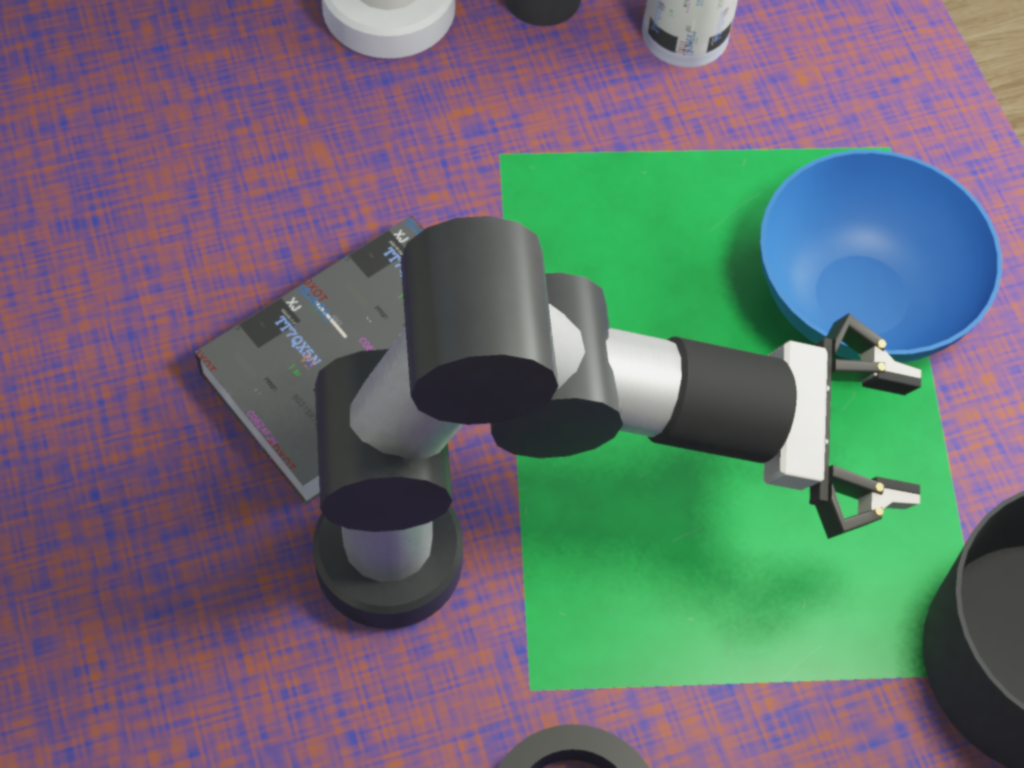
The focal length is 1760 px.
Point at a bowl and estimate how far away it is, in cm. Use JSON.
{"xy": [880, 252], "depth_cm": 131.4}
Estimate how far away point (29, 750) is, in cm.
111.6
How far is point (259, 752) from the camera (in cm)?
112.1
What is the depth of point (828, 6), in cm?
143.3
